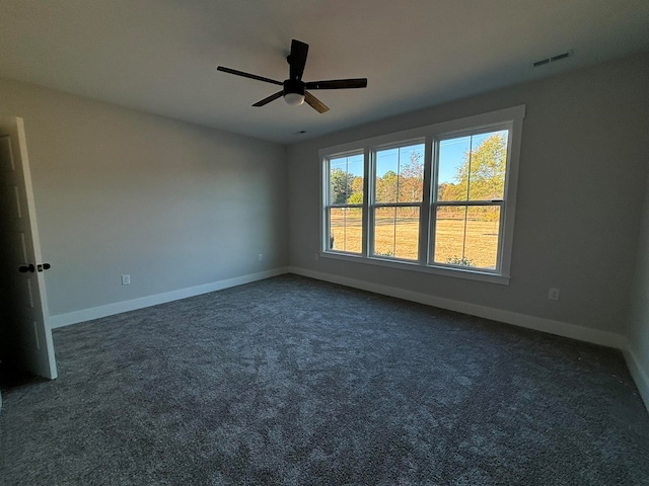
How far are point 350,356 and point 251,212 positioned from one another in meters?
3.31

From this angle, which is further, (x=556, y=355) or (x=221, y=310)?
(x=221, y=310)

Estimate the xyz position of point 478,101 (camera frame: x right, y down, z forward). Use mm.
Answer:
(1763, -1624, 3076)

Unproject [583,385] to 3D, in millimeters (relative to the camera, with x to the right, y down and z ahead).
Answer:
(1897, 1043, 1962)

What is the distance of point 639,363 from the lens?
200 cm

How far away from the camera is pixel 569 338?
266cm

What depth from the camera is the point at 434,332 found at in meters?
2.82

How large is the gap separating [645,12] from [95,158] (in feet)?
16.6

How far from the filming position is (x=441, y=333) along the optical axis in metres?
2.80

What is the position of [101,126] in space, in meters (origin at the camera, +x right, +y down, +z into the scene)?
(-2.64, -1.39, 3.18)

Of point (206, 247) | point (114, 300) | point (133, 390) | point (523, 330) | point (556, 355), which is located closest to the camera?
point (133, 390)

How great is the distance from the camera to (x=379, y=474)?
1298 millimetres

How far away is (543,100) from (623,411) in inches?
107

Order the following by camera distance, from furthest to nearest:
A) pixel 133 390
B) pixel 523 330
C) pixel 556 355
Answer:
pixel 523 330
pixel 556 355
pixel 133 390

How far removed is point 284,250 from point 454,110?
372 cm

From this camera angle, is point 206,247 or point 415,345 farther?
point 206,247

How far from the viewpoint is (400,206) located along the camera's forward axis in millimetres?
3895

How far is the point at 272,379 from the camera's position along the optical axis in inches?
81.1

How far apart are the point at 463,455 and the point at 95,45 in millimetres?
3740

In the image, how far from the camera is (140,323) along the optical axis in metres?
3.09

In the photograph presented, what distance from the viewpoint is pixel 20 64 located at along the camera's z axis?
2348 mm

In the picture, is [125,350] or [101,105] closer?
[125,350]

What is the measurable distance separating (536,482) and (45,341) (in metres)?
3.22
